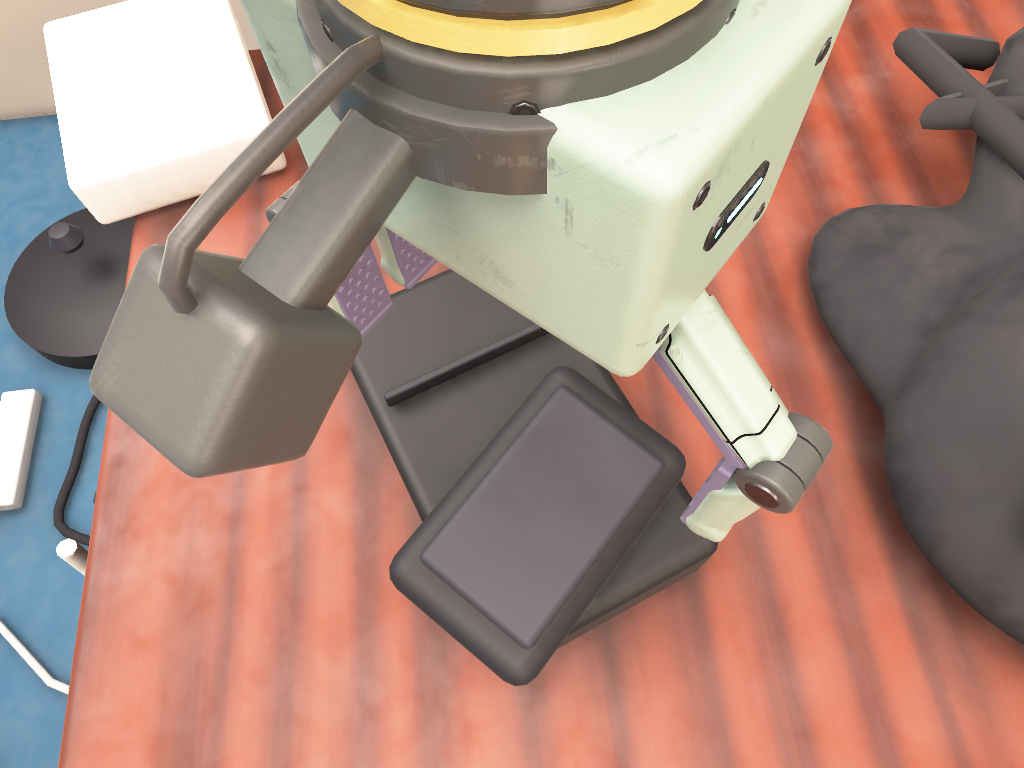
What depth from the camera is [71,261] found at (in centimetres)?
136.9

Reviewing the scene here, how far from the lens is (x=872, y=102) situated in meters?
0.554

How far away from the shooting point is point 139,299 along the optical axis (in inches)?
3.66

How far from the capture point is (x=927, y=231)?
0.433 metres

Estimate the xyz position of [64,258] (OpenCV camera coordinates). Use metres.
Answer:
(-0.853, -0.239, 1.374)

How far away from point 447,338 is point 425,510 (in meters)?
0.101

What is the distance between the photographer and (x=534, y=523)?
30.3 centimetres

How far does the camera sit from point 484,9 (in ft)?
0.262

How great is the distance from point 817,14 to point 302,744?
0.386m

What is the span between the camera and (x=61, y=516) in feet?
3.986

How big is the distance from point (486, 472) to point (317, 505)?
0.155 m

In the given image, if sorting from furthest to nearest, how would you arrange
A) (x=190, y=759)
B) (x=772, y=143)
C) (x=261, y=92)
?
(x=261, y=92) → (x=190, y=759) → (x=772, y=143)

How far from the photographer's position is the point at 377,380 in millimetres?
403

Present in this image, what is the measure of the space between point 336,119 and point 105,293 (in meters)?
1.414

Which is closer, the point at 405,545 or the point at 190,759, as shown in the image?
the point at 405,545

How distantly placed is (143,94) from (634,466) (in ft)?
1.470

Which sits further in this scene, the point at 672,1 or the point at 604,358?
the point at 604,358

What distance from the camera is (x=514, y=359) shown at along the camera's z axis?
0.406 m

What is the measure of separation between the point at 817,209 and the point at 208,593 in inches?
18.38

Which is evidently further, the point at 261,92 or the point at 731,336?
the point at 261,92

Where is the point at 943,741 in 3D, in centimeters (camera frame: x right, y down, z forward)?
(21.6, 17.9, 36.0)

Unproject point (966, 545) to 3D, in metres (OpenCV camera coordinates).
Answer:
(0.219, 0.078, 0.347)

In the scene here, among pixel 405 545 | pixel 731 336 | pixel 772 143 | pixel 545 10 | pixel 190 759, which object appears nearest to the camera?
pixel 545 10
